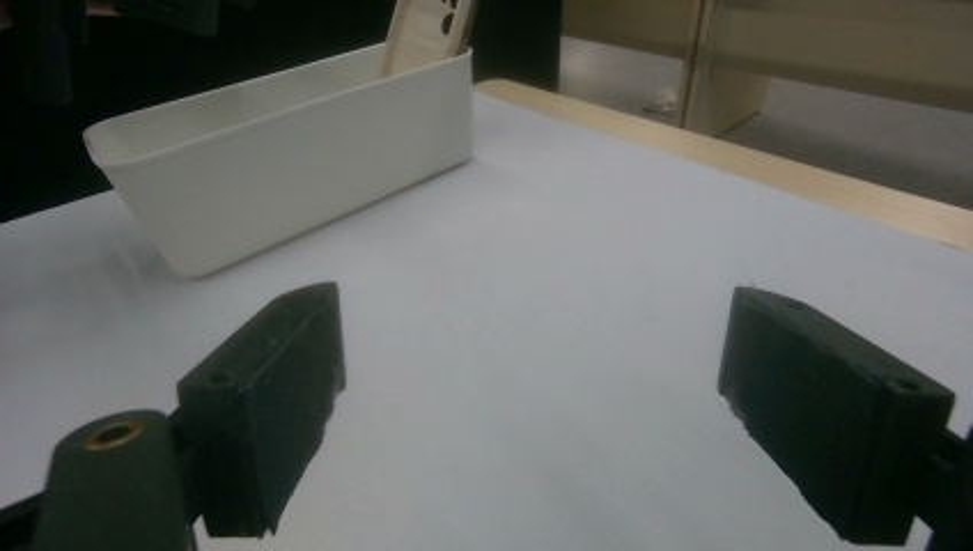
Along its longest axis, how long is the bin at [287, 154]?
0.257 m.
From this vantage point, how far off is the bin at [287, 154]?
0.344 m.
